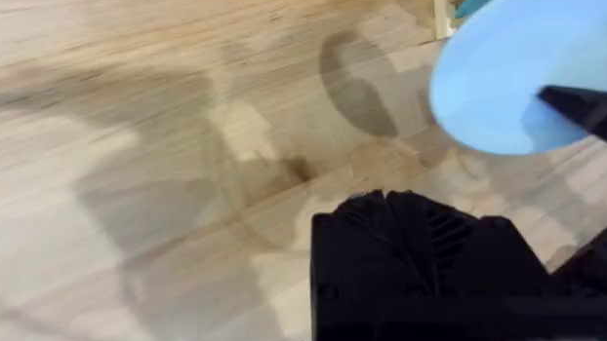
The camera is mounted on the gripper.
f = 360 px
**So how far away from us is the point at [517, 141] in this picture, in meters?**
Maybe 0.235 m.

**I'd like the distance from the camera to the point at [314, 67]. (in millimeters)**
Somewhere near 328 mm.

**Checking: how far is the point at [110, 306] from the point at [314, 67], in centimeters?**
My estimate is 26.0 cm.

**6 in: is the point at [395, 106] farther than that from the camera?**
Yes

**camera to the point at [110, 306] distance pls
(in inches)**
I'd say 10.7 in.

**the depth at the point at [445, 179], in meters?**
The camera is 0.419 m from the point at [445, 179].

